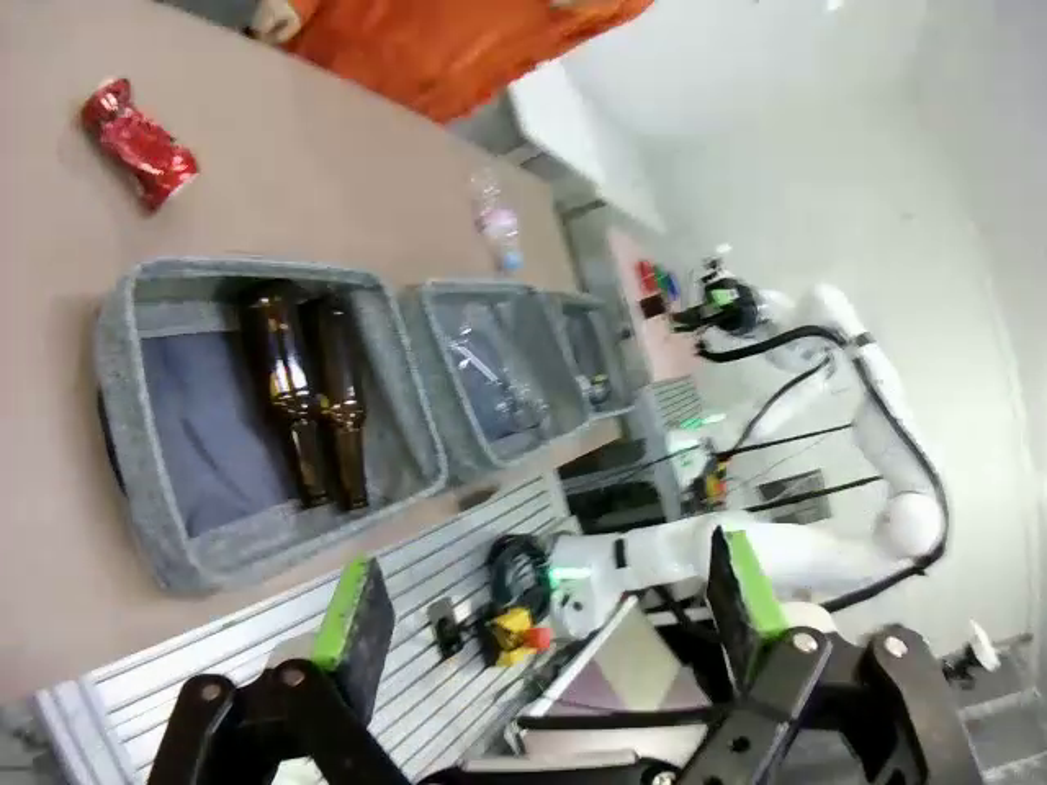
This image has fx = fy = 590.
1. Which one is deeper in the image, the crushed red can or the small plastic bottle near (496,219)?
the small plastic bottle
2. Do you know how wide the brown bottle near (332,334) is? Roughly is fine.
4 centimetres
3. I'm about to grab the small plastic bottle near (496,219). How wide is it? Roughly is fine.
7 centimetres
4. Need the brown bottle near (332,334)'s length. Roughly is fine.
19 centimetres
